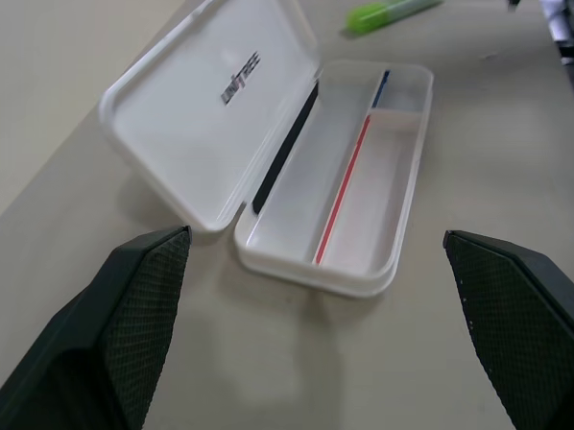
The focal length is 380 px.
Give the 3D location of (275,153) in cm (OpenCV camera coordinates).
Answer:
(-0.8, -4.2, 25.7)

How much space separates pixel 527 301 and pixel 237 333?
150 mm

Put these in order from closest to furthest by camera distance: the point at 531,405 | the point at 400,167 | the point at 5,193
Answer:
the point at 531,405, the point at 400,167, the point at 5,193

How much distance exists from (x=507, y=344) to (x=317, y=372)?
0.384 ft

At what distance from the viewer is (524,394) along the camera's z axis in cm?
6.8

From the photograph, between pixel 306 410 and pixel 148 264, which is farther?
pixel 306 410

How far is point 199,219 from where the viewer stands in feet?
0.683

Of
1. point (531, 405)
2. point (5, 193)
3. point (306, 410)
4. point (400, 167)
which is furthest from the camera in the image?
point (5, 193)

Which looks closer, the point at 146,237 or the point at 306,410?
the point at 146,237

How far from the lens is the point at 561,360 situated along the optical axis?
6.1 cm

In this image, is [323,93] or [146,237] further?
[323,93]

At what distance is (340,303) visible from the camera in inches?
7.69

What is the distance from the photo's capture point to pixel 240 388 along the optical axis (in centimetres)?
17.6

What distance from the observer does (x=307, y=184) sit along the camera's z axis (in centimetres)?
24.4

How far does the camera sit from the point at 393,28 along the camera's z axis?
36.8 centimetres

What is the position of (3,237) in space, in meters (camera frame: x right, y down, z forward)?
(-0.207, 0.016, 0.275)

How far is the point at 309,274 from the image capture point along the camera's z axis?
0.205 meters

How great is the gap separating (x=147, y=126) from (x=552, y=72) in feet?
1.001

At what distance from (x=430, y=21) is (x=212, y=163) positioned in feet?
0.929

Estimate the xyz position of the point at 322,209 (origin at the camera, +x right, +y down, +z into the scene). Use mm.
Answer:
(22, -3, 230)

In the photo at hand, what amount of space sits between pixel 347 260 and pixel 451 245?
105 mm

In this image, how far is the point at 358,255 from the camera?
20.5cm

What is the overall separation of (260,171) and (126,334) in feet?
0.617
